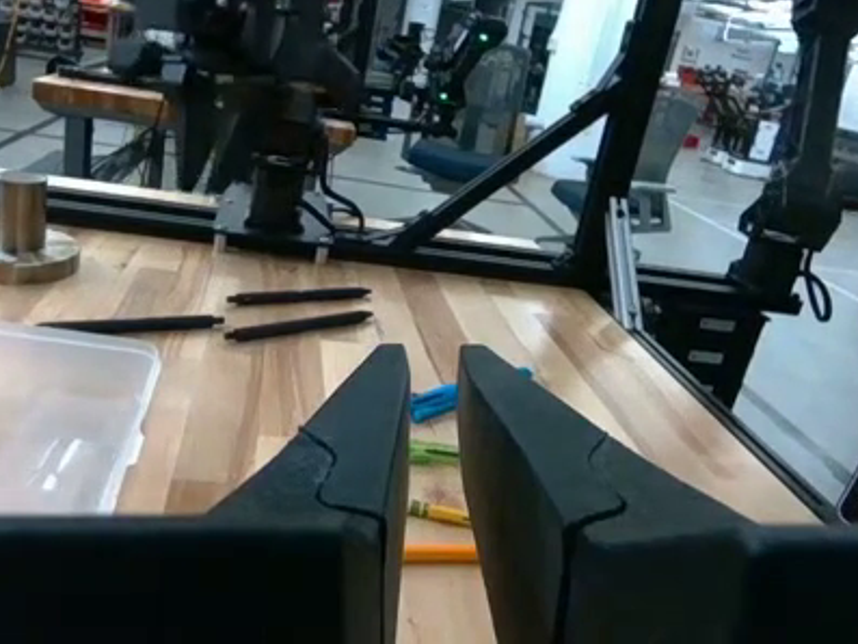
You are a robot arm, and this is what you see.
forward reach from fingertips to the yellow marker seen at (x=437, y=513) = 219 millimeters
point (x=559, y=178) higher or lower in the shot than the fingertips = Higher
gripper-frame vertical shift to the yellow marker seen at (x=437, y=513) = Down by 207 millimeters
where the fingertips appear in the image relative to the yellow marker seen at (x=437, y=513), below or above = Above
